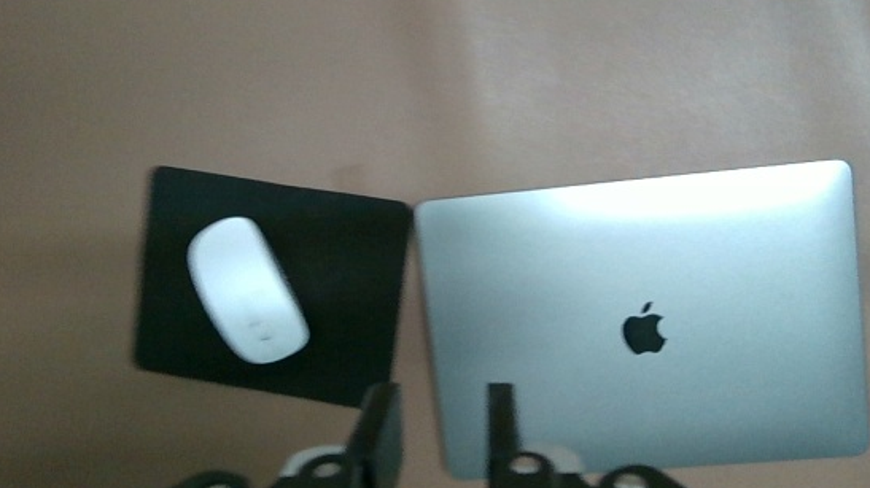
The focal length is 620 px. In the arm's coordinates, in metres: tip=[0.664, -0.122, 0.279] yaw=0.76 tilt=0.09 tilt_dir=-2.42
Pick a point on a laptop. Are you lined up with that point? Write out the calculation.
Laptop: at (644, 315)
Spot straight below the gripper: (503, 240)
Error right in the picture ≈ 0.100 m
Error up in the picture ≈ -0.053 m
Picture right, in the arm's axes = (cos(yaw), sin(yaw)) = (cos(0.76), sin(0.76)) = (0.725, 0.689)
Picture up, in the arm's axes = (-sin(yaw), cos(yaw)) = (-0.689, 0.725)
Move = error right · picture right + error up · picture up = 0.100 · (0.725, 0.689) + (-0.053) · (-0.689, 0.725) = (0.109, 0.030) m
New position = tip + move = (0.664, -0.122) + (0.109, 0.030) = (0.773, -0.092) m
Length of the move = √(0.109² + 0.030²) = 0.113 m
Lined up (within 0.02 m)? 0.113 ≥ 0.02, so no
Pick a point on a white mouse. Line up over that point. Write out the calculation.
White mouse: at (247, 291)
Spot straight below the gripper: (503, 240)
Error right in the picture ≈ -0.183 m
Error up in the picture ≈ -0.034 m
Picture right, in the arm's axes = (cos(yaw), sin(yaw)) = (cos(0.76), sin(0.76)) = (0.725, 0.689)
Picture up, in the arm's axes = (-sin(yaw), cos(yaw)) = (-0.689, 0.725)
Move = error right · picture right + error up · picture up = -0.183 · (0.725, 0.689) + (-0.034) · (-0.689, 0.725) = (-0.109, -0.151) m
New position = tip + move = (0.664, -0.122) + (-0.109, -0.151) = (0.555, -0.273) m
Length of the move = √((-0.109)² + (-0.151)²) = 0.186 m
Lined up already (within 0.02 m)? 0.186 ≥ 0.02, so no
